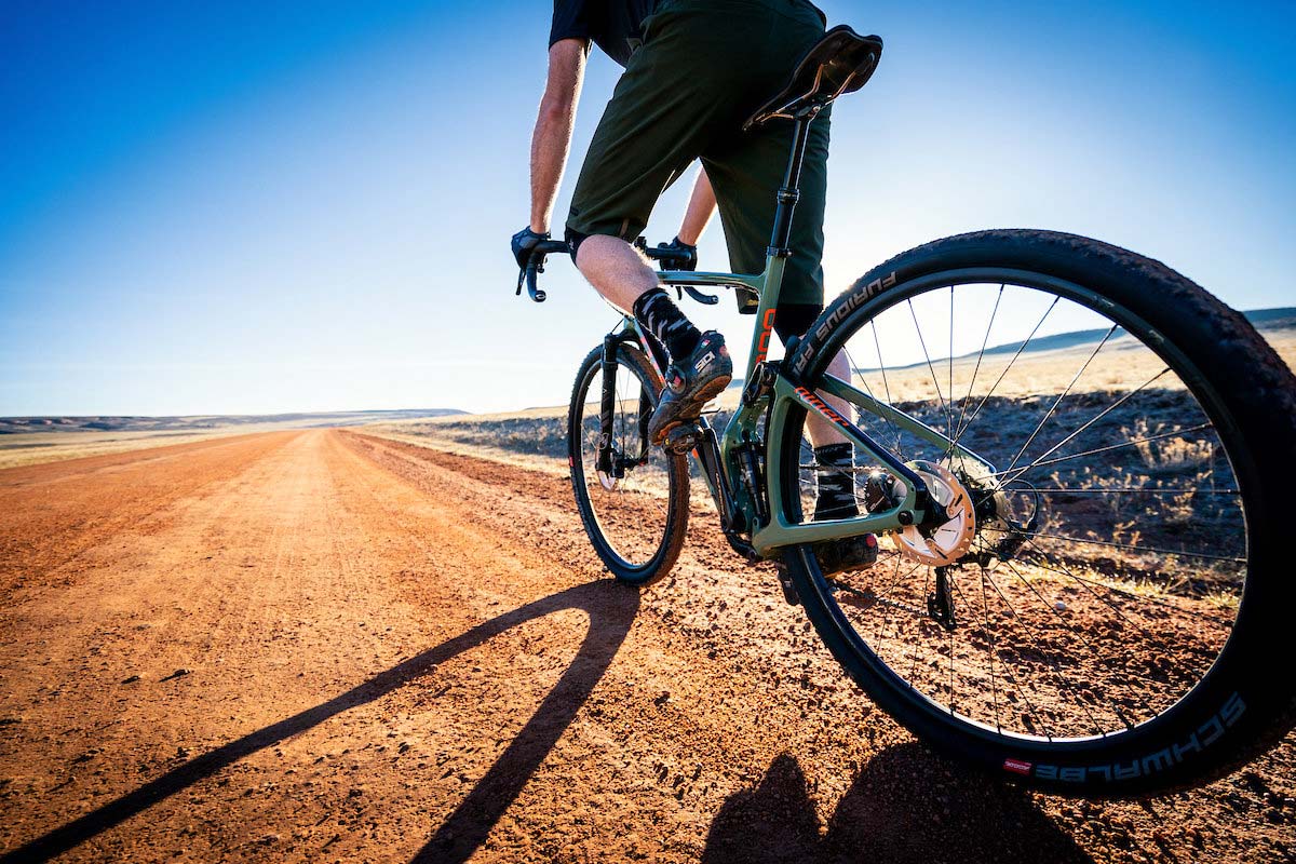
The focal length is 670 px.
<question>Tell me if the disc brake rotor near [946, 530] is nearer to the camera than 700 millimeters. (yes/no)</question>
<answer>no</answer>
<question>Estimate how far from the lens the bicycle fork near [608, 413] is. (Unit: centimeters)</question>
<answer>181.6 centimeters</answer>
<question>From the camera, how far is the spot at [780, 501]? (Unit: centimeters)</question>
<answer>119.3 centimeters</answer>
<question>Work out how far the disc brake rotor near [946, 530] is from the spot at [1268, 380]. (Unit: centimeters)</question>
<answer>39.8 centimeters</answer>
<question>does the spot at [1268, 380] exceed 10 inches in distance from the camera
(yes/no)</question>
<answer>yes</answer>
